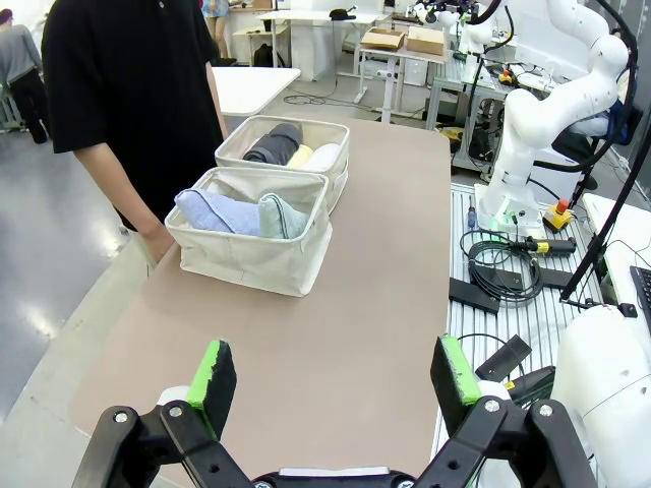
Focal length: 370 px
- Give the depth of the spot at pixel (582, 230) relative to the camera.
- It's 105.2 centimeters away.
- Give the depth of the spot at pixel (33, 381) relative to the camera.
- It's 132.9 centimeters away.
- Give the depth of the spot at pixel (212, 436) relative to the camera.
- It's 8.8 centimeters away.
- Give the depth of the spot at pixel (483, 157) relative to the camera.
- It's 274.6 centimeters away.
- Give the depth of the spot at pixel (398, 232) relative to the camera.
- It's 81.6 centimeters away.
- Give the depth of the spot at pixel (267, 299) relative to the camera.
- It's 67.9 centimeters away.
